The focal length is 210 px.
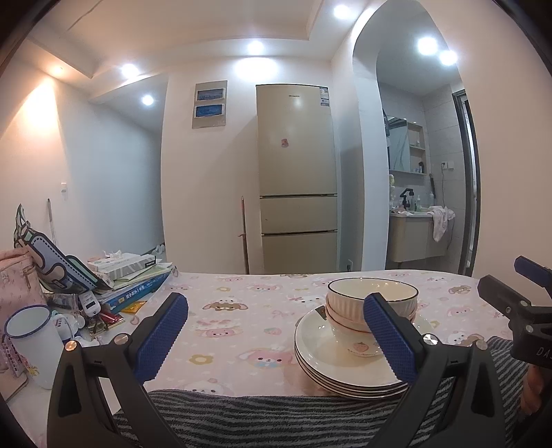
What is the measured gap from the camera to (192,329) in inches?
13.25

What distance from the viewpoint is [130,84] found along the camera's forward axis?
4.967ft

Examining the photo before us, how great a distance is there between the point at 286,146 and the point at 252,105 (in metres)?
0.775

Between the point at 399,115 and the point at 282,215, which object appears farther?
the point at 399,115

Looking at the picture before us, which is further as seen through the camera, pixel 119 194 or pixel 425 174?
pixel 119 194

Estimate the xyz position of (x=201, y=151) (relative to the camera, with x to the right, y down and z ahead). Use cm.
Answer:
(-66.4, -73.1, 171.8)

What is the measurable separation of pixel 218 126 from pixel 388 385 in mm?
2005

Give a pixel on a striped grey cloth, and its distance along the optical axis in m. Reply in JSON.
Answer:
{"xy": [276, 414], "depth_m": 0.148}

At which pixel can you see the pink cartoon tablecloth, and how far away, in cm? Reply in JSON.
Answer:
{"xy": [248, 310], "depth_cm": 41.6}

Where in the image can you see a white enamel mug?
(33, 341)

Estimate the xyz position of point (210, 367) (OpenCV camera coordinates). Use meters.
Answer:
(-0.092, 0.191, 0.245)

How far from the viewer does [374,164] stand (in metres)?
1.436

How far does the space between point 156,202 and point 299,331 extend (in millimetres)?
4189

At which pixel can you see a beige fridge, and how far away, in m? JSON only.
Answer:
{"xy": [297, 179], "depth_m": 1.339}

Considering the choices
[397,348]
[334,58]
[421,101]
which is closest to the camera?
[397,348]

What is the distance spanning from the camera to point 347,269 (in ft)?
5.984

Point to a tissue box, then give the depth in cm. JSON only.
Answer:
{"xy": [127, 265], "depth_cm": 45.6}

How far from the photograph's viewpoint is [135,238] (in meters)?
2.977

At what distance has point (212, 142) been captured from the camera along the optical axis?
171.5 centimetres

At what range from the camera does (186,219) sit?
179.4cm

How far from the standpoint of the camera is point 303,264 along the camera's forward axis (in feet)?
4.686

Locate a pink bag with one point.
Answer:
[17, 286]

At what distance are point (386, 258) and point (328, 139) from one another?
3.397ft
